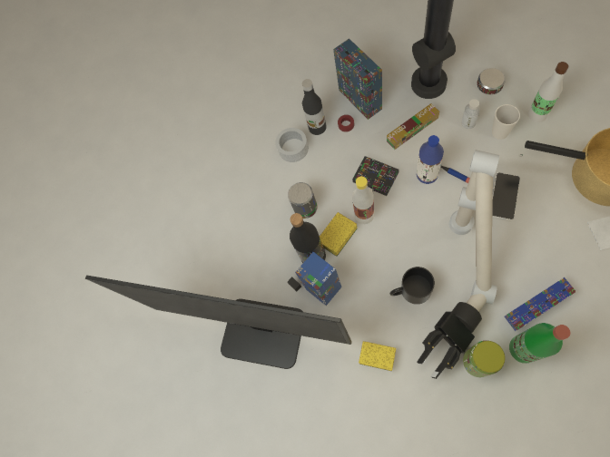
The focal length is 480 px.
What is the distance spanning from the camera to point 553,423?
1175 mm

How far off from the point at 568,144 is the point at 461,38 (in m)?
0.52

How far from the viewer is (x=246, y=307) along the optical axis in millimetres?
940

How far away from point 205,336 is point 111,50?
116.6 cm

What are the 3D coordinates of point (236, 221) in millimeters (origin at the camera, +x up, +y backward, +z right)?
(21, -1513, -213)

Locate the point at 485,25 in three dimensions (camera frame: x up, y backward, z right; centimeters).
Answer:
(71.0, -163.6, 63.1)

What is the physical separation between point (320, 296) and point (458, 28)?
108.5 cm

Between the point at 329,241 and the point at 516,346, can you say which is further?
the point at 329,241

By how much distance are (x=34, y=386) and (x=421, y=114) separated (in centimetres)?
140.9

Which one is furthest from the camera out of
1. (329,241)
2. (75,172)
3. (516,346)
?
(75,172)

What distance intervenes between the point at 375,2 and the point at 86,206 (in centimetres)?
124.0

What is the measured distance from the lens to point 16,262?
1.58 meters

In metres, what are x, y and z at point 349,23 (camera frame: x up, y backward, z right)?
(0.746, -1.727, 0.164)

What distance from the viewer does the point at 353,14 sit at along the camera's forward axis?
1.74 m

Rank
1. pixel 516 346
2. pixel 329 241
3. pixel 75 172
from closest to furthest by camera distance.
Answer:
pixel 516 346
pixel 329 241
pixel 75 172

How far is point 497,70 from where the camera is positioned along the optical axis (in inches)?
60.02

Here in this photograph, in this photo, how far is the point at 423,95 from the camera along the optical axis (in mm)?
1553

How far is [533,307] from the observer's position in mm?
1249

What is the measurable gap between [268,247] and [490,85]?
0.88 m

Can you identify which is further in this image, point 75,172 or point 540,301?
point 75,172

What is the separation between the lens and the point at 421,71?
1.50 m

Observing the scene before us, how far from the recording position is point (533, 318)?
1239 mm
